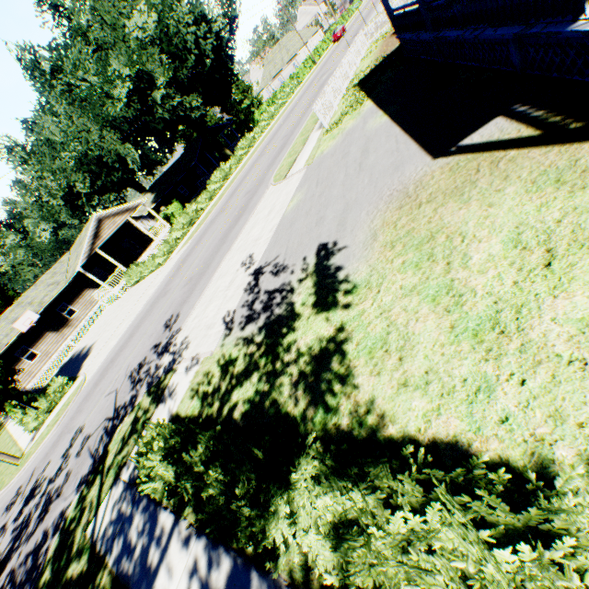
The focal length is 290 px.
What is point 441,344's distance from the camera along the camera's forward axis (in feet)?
12.9

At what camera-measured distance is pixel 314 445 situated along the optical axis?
3.87 metres

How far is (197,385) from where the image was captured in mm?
7703

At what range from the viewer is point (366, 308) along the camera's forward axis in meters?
5.32

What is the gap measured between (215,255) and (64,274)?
25572 millimetres

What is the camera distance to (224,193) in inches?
1061

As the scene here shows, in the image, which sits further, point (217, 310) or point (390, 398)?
point (217, 310)

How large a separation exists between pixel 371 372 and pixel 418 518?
213cm

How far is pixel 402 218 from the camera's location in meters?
6.31

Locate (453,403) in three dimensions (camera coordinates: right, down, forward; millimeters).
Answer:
(1833, 1259, 3400)

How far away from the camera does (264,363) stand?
251 inches

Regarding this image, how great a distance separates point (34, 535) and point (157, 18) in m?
37.8

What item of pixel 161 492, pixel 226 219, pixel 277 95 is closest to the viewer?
pixel 161 492

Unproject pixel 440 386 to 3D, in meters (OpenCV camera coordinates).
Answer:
(1.79, 1.13, 3.62)

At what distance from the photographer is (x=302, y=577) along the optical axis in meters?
3.22

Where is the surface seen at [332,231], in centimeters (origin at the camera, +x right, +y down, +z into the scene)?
(105, -174, 811)

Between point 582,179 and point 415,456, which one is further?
point 582,179

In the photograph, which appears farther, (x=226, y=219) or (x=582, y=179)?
(x=226, y=219)

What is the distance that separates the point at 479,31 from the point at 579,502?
9675 mm

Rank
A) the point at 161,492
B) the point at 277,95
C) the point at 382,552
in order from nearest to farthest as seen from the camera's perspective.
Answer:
the point at 382,552 < the point at 161,492 < the point at 277,95

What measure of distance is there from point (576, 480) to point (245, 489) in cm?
331

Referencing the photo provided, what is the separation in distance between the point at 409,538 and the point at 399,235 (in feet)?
16.3

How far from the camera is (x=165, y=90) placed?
27.7m
